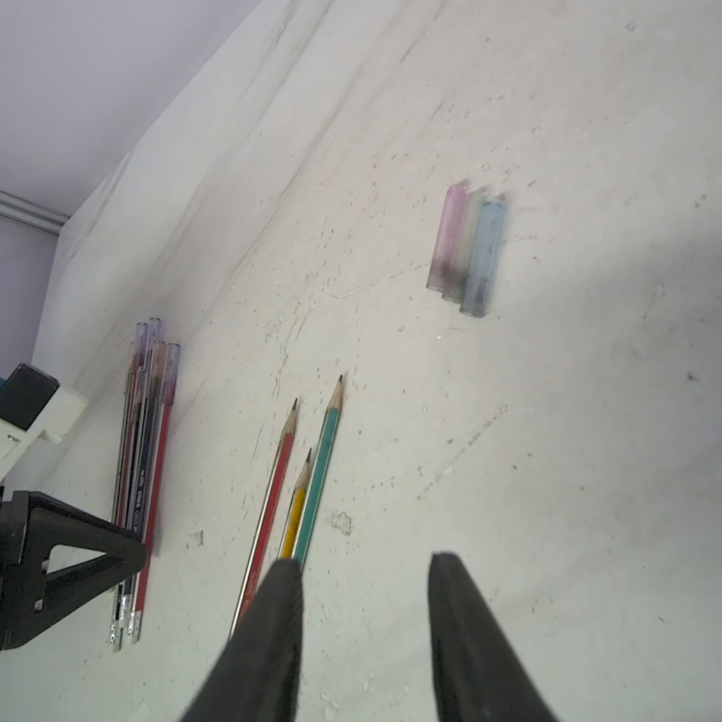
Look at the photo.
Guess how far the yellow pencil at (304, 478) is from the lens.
24.6 cm
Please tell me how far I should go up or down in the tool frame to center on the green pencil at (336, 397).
down: 5.8 cm
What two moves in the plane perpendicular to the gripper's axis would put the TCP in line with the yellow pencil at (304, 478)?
left: 3.0 cm, then down: 9.4 cm
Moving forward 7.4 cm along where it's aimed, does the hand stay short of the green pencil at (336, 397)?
yes
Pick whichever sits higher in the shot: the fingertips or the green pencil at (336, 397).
the green pencil at (336, 397)
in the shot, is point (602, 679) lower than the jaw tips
yes
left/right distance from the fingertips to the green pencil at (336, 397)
left: 1.3 cm
